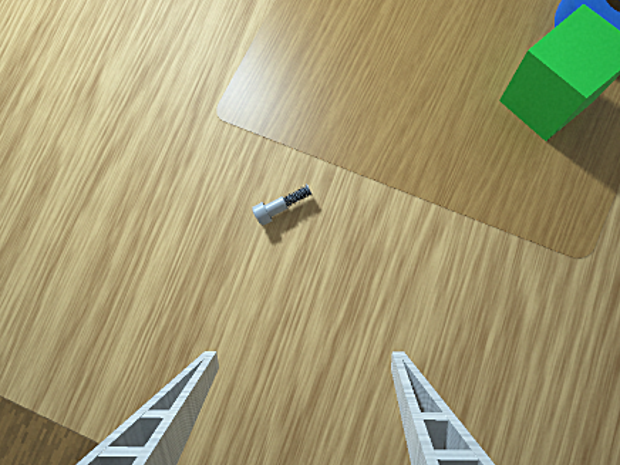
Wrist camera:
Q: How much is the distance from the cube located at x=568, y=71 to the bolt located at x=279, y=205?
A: 158 millimeters
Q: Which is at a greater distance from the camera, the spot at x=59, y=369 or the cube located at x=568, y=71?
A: The spot at x=59, y=369
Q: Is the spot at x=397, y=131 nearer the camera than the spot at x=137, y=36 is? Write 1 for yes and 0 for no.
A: 1
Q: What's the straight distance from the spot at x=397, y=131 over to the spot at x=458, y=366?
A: 141 millimeters
